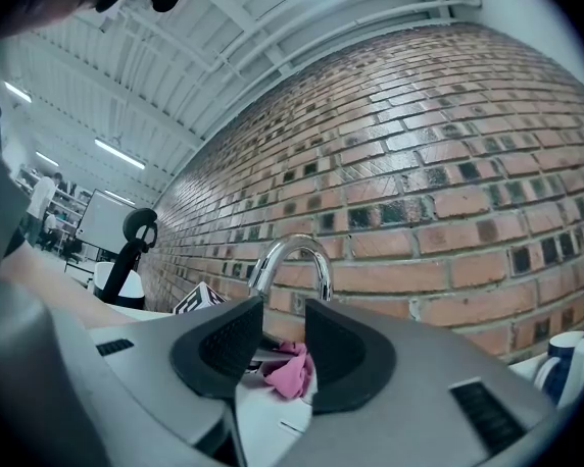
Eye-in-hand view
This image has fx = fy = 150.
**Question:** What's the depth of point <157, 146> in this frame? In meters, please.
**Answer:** approximately 2.015m

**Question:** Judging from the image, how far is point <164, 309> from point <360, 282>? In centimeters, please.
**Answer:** approximately 112.4cm

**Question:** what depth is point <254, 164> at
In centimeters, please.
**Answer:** approximately 64.1cm

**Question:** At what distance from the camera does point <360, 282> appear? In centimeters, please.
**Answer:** approximately 27.3cm

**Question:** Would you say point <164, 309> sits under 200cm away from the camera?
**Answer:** yes

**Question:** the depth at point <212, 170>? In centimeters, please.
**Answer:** approximately 97.0cm

